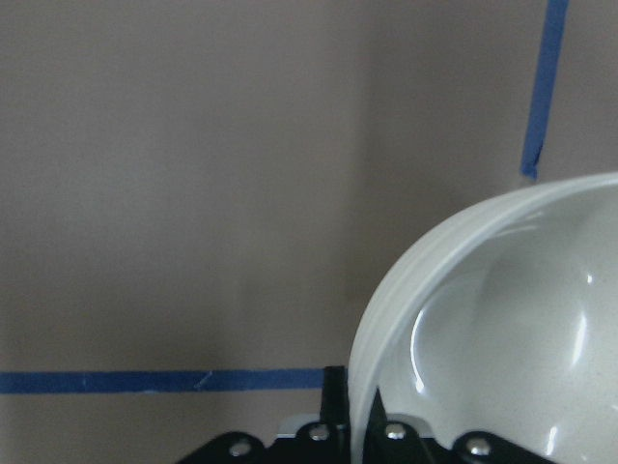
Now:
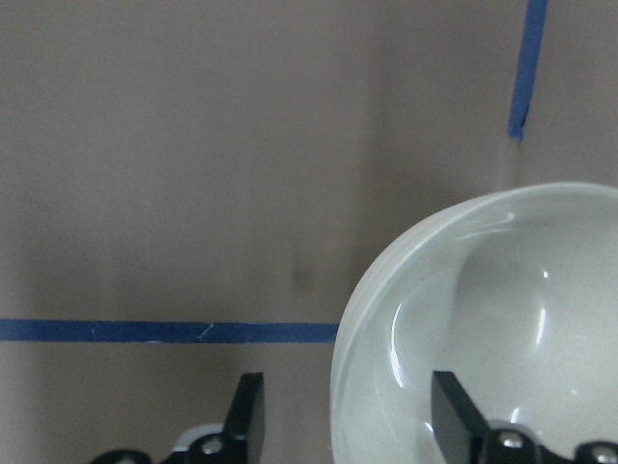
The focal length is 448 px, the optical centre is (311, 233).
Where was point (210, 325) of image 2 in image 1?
[208, 373]
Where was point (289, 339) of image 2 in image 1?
[291, 386]
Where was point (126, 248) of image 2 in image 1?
[120, 295]
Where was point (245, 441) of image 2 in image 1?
on the gripper
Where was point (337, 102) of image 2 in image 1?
[343, 140]
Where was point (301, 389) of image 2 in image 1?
hidden
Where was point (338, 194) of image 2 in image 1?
[343, 235]
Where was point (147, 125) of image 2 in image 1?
[141, 166]
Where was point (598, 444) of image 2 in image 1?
on the gripper
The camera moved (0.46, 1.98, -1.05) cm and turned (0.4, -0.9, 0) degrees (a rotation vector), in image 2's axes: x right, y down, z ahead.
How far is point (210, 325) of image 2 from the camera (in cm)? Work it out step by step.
In image 1: (208, 373)
Lens distortion: small
With the camera's turn undone = (208, 373) rotated by (-0.4, 0.9, 0) degrees = (215, 376)
Disparity in y = 376 - 325 = 51 px
Pixels from centre = 376 - 233 = 143 px
Depth = (focal length * move down - pixels from centre * move ahead) / disparity = (448 * 1.98 - 143 * (-1.05)) / 51 = (887.04 - (-150.15)) / 51 = 1037.19 / 51 = 20.3 cm
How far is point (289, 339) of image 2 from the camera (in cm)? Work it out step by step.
In image 1: (291, 386)
Lens distortion: small
With the camera's turn undone = (291, 386) rotated by (-0.4, 0.9, 0) degrees = (298, 389)
Disparity in y = 389 - 339 = 50 px
Pixels from centre = 389 - 233 = 156 px
Depth = (focal length * move down - pixels from centre * move ahead) / disparity = (448 * 1.98 - 156 * (-1.05)) / 50 = (887.04 - (-163.8)) / 50 = 1050.84 / 50 = 21.0 cm
